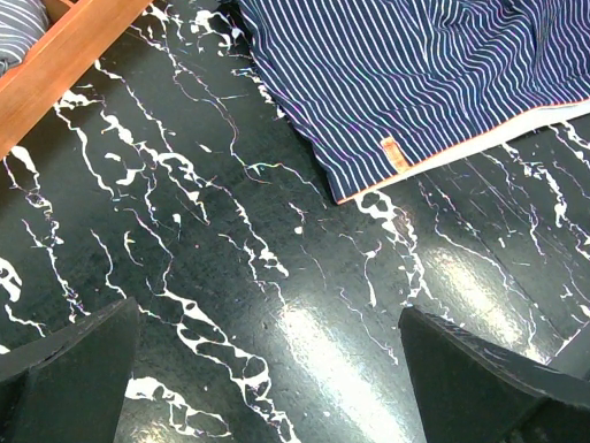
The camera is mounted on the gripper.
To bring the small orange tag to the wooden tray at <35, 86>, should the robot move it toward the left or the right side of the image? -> left
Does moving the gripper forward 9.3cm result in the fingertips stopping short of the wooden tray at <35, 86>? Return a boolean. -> true
